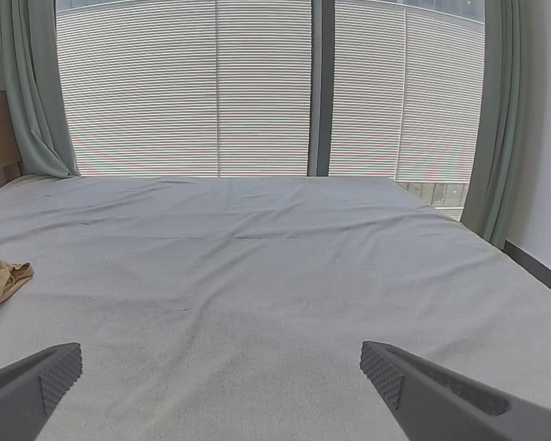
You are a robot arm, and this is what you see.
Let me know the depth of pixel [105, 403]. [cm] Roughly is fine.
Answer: 32 centimetres
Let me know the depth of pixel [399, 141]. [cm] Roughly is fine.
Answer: 153 centimetres
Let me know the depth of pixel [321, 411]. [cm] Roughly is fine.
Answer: 36 centimetres
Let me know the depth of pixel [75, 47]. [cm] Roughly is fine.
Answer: 117 centimetres
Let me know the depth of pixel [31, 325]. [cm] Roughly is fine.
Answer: 41 centimetres
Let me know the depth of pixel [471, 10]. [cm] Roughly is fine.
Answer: 132 centimetres
